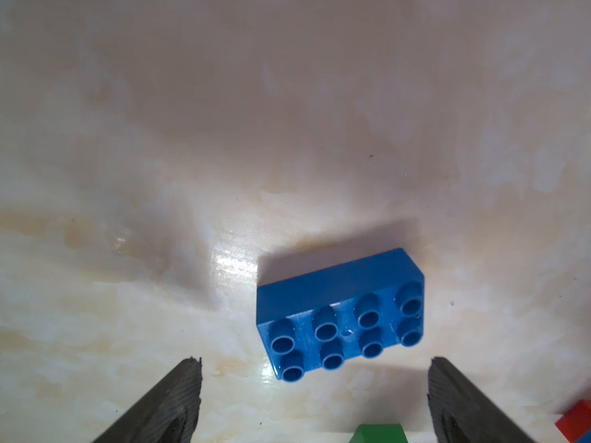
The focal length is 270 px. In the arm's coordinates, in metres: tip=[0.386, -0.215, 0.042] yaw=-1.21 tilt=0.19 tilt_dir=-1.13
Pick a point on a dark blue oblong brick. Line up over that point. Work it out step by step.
Dark blue oblong brick: at (340, 314)
Going straight down, the gripper lands at: (305, 356)
Gap right in the image: about 0.014 m
Gap up in the image: about 0.016 m
Image right, in the arm's axes = (cos(yaw), sin(yaw)) = (cos(-1.21), sin(-1.21)) = (0.353, -0.936)
Image up, in the arm's axes = (-sin(yaw), cos(yaw)) = (0.936, 0.353)
Move = gap right * image right + gap up * image up = 0.014 * (0.353, -0.936) + 0.016 * (0.936, 0.353) = (0.020, -0.007) m
Goal = tip + move = (0.386, -0.215) + (0.020, -0.007) = (0.406, -0.222) m
Length of the move = sqrt(0.020^2 + (-0.007)^2) = 0.021 m
Lined up already (within 0.02 m)? 0.021 >= 0.02, so no
